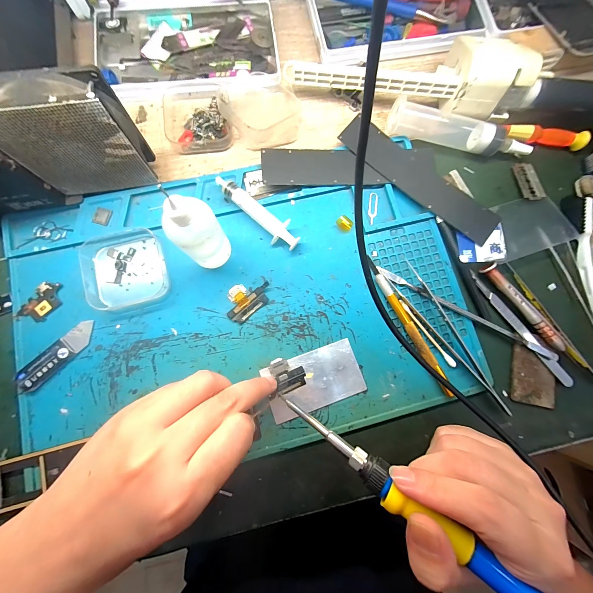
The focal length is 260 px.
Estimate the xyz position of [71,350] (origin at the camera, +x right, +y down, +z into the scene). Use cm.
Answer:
(-18.2, 4.4, 20.7)

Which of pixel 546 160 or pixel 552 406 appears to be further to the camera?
pixel 546 160

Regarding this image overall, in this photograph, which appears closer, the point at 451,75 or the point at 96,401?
the point at 96,401

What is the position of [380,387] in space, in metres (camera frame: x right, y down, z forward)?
(0.071, 0.077, 0.215)

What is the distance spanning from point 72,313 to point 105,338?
37 mm

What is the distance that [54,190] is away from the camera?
210mm

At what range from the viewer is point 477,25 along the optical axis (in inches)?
10.74

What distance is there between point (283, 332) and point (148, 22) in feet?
1.120

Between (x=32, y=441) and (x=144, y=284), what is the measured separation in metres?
0.144

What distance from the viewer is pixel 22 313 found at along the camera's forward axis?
8.29 inches

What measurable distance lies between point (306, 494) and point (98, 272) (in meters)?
0.249

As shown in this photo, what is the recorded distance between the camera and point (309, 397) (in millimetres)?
212

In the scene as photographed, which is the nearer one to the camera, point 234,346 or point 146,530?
point 146,530

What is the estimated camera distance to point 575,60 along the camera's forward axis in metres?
0.262

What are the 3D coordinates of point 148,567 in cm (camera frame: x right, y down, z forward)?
(-47.3, 86.4, 81.5)

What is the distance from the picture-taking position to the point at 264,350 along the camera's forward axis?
8.56 inches

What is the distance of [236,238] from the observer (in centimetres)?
23.2

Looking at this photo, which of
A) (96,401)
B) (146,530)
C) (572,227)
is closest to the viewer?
(146,530)

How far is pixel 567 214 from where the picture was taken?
241mm

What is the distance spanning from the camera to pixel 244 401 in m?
0.169

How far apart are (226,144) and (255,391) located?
22.9 centimetres

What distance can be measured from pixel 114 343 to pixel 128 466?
12.3cm

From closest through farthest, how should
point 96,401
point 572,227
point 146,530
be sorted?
point 146,530 < point 96,401 < point 572,227
